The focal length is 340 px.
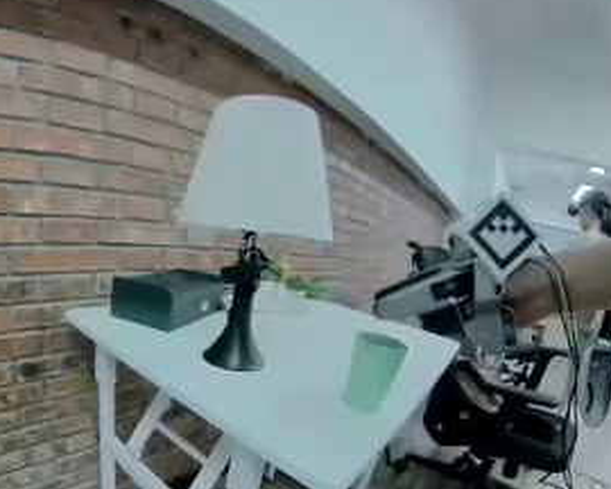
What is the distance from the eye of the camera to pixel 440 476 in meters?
1.497

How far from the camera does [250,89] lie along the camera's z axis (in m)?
1.006

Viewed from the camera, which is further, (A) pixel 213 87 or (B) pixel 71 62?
(A) pixel 213 87

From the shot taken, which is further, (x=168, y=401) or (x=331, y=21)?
(x=331, y=21)

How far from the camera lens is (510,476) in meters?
1.176

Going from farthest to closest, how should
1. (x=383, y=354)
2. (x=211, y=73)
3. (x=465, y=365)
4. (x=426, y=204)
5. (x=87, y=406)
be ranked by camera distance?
(x=426, y=204), (x=465, y=365), (x=211, y=73), (x=87, y=406), (x=383, y=354)

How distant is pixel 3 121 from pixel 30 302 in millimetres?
358

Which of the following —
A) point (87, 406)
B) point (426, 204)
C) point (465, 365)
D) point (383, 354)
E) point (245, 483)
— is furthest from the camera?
point (426, 204)

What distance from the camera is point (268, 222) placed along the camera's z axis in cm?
40.2

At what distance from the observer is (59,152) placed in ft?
1.880

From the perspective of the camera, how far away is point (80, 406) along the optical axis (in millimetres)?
636

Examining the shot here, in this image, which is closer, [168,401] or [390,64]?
[168,401]

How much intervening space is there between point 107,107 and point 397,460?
5.914ft

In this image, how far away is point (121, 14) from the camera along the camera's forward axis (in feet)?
2.118

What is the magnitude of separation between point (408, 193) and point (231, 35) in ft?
5.557

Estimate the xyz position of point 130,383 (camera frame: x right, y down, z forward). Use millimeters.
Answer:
(-445, 353, 757)

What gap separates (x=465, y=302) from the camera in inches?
14.86

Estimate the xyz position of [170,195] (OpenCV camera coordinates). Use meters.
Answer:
(-0.322, -0.130, 0.814)

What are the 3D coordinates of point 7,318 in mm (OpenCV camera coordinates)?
(-568, 117, 494)

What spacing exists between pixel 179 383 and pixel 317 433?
18.5 cm

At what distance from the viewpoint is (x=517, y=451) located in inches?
44.25

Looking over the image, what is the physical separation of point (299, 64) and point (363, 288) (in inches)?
50.09

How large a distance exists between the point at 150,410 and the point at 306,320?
1.459 ft
